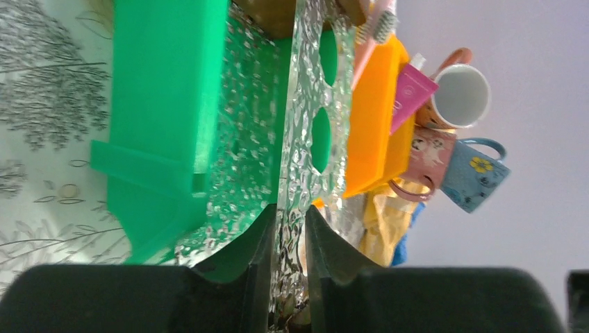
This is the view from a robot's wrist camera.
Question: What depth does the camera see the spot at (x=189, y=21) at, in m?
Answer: 0.119 metres

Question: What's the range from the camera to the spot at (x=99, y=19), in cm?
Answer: 14.2 centimetres

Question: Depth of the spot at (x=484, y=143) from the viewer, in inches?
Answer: 19.2 inches

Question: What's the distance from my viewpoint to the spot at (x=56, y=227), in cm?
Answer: 14.0 centimetres

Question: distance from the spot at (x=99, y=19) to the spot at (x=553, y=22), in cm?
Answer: 65.3 centimetres

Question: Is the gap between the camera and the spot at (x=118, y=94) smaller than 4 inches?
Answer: No

